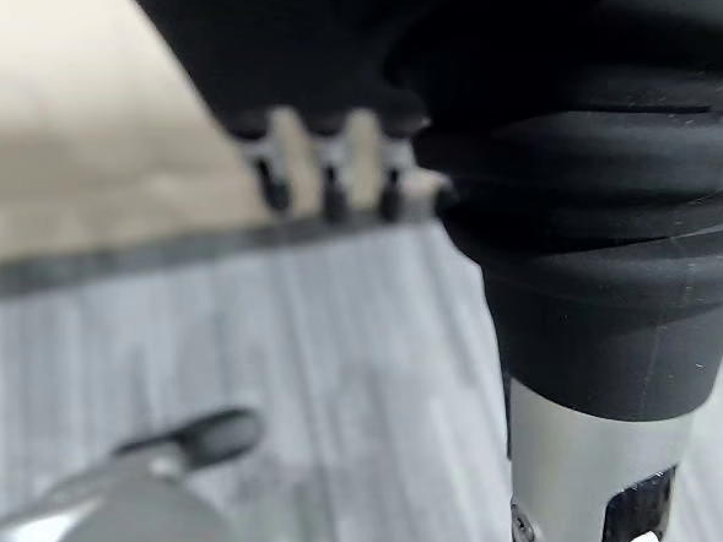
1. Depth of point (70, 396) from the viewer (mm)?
Roughly 521 mm.
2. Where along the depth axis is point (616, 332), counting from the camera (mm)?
Roughly 81 mm.
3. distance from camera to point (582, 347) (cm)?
Roughly 8.6 cm.
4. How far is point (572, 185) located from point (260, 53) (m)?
Roughly 0.094 m.
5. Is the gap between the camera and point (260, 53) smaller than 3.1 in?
No.
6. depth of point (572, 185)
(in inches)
Roughly 2.7 in.
